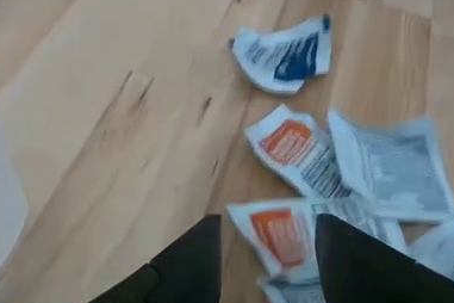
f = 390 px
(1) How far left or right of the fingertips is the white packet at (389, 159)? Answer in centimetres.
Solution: Right by 5.1 centimetres
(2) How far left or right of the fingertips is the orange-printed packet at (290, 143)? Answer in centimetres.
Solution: Right by 1.1 centimetres
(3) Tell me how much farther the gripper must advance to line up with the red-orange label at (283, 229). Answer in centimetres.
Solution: 2.4 centimetres
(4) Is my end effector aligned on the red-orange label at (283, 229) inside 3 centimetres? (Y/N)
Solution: Y
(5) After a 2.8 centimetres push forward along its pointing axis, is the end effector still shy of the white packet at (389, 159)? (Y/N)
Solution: Y
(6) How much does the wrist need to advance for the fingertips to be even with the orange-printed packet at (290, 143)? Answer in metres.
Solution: 0.051 metres
